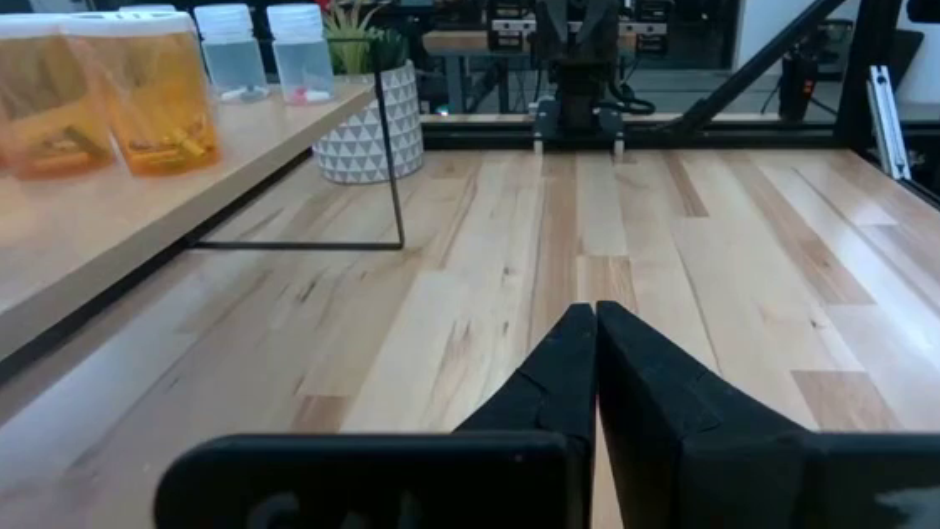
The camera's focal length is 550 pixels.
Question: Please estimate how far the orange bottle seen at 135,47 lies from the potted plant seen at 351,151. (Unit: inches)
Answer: 16.0in.

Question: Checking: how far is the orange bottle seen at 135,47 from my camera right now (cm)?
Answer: 21.8cm.

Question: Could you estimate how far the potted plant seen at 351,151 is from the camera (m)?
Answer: 0.620m.

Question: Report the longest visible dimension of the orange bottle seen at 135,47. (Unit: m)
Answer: 0.067m.

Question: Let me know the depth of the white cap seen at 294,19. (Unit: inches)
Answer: 13.8in.

